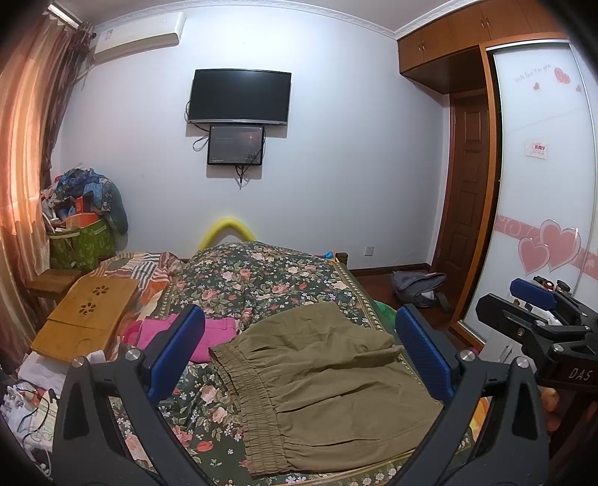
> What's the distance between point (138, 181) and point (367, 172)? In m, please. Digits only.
1.90
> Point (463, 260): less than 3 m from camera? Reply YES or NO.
YES
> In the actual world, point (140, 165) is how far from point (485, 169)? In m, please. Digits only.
2.93
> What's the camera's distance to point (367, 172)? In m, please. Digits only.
1.89
